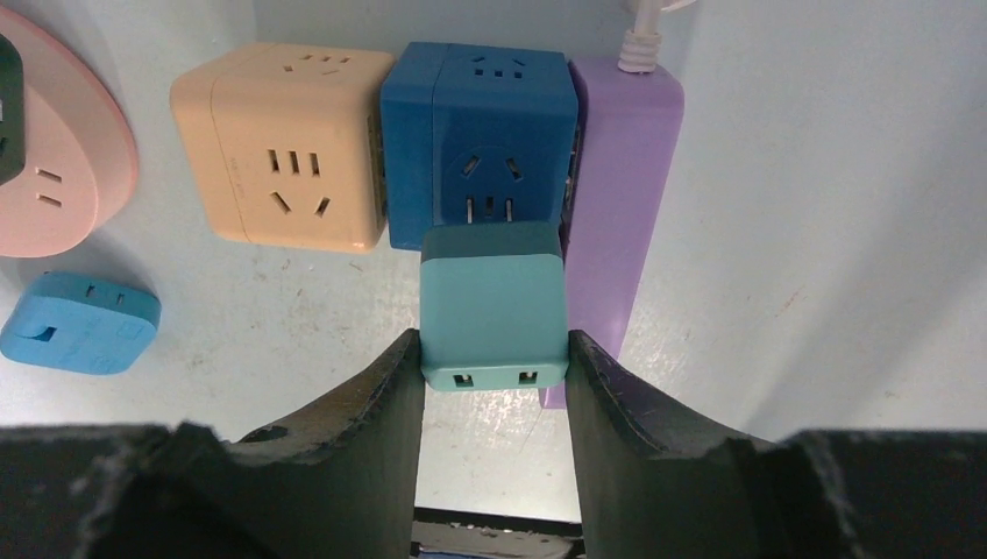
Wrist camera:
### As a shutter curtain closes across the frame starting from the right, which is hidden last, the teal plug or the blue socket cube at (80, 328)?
the blue socket cube

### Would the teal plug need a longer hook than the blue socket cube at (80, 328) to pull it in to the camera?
no

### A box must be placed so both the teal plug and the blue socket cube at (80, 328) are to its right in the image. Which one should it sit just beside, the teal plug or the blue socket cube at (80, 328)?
the blue socket cube

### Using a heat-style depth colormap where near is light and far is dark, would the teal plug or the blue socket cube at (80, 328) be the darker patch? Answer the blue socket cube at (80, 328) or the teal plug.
the blue socket cube

